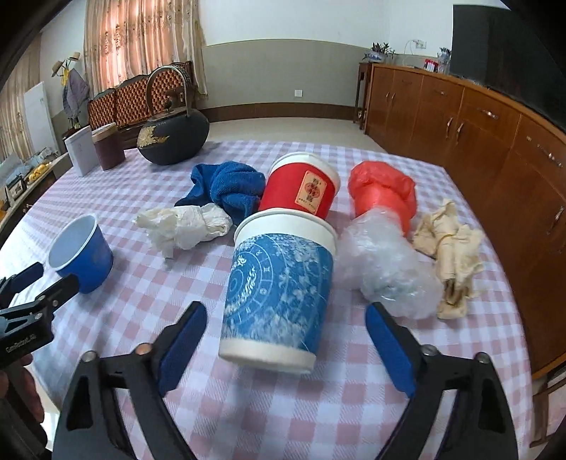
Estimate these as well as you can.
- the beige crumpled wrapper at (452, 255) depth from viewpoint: 13.6 cm
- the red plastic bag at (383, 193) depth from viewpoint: 18.9 cm
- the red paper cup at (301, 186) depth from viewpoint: 16.8 cm
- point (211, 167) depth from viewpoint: 26.1 cm
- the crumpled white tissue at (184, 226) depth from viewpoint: 17.6 cm
